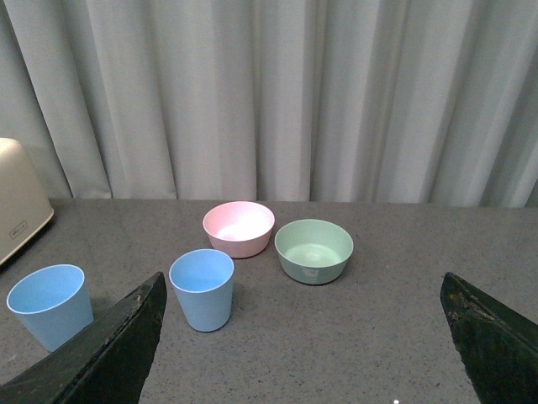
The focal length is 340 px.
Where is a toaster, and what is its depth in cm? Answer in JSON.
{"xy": [27, 210], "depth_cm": 56.5}
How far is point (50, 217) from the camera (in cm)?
62.3
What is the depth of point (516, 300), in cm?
46.5
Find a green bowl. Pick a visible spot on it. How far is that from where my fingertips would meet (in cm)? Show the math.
Where the fingertips would meet: at (295, 281), depth ≈ 10.0 cm
Green bowl: at (314, 248), depth ≈ 55.4 cm
Forward = object depth − fingertip depth = 55.4 − 10.0 = 45.4 cm
Right of the fingertips ≈ 6.7 cm
Down from the fingertips ≈ 4.8 cm
Total distance = √(forward² + right² + down²) = √(45.4² + 6.7² + 4.8²) = 46.1 cm
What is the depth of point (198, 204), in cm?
70.2
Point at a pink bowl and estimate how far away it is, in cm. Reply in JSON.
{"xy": [238, 227], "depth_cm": 60.9}
